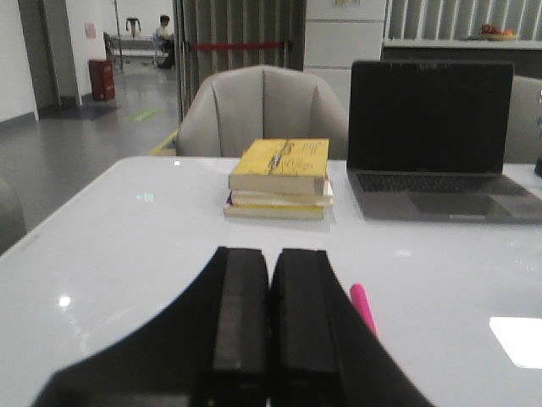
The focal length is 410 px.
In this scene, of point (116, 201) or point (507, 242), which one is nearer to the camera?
point (507, 242)

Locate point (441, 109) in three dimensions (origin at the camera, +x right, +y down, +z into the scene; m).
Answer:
(0.326, -0.143, 0.801)

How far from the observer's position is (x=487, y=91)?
0.791 metres

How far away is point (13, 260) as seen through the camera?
1.684ft

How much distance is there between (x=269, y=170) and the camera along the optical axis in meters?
0.649

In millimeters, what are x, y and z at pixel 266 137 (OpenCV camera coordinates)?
(-15, -135, 1195)

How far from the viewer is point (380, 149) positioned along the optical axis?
81.9cm

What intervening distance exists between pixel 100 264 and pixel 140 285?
75 millimetres

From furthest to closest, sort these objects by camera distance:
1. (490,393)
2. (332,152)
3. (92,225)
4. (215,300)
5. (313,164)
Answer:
1. (332,152)
2. (313,164)
3. (92,225)
4. (490,393)
5. (215,300)

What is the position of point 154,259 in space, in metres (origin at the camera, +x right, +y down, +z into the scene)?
(-0.146, 0.094, 0.518)

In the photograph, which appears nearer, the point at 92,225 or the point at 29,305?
the point at 29,305

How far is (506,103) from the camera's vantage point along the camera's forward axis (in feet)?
2.604

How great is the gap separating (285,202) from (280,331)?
552 mm

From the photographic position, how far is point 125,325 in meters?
0.405

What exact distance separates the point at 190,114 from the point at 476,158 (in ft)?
2.285

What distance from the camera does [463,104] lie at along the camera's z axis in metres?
0.797

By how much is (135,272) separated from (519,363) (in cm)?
40.0

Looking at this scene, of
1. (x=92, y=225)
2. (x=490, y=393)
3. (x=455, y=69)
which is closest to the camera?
(x=490, y=393)

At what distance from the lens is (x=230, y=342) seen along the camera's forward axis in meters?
0.078

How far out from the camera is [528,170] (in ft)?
2.859

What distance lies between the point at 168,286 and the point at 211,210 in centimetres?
20.9

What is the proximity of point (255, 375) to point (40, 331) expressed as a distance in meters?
0.404

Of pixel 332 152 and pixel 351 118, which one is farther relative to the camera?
pixel 332 152
